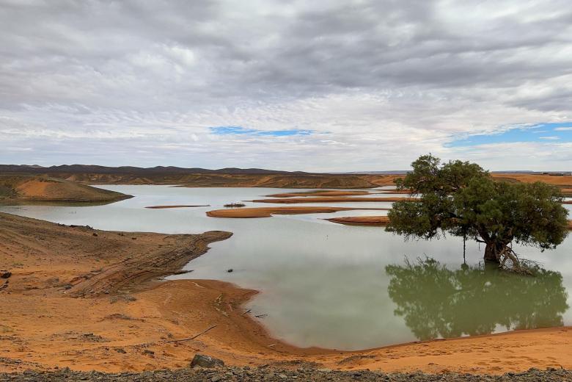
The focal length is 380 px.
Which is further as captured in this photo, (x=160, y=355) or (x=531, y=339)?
(x=531, y=339)

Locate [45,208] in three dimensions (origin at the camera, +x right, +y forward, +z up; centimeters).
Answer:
(-3590, 5691, -258)

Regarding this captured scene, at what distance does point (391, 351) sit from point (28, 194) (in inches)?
3124

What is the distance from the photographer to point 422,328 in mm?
14617

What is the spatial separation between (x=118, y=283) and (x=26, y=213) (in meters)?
38.4

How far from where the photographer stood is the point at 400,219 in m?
26.2

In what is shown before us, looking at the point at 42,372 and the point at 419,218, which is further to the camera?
the point at 419,218

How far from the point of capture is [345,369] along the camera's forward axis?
31.3 feet

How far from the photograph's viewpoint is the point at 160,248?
26.9 metres

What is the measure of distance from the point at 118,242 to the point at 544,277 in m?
26.7

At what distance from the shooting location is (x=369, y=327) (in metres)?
14.4

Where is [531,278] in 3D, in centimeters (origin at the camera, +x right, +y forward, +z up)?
(1359, 2109, -482)

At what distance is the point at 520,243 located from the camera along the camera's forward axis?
1235 inches

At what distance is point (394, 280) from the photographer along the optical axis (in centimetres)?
2078

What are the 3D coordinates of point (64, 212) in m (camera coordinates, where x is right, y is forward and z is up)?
(-30.27, 51.94, -2.95)

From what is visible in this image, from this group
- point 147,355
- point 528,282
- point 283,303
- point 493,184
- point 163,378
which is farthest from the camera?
point 493,184

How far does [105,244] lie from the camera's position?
25812 mm

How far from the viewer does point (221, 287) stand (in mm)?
19141

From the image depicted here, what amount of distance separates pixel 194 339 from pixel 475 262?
64.9ft

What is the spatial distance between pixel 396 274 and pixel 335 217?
1027 inches

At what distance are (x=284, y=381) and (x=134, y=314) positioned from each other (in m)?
8.99

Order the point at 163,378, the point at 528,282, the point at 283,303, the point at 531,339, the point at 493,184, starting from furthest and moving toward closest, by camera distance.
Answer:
the point at 493,184
the point at 528,282
the point at 283,303
the point at 531,339
the point at 163,378

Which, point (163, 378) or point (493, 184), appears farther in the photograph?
point (493, 184)
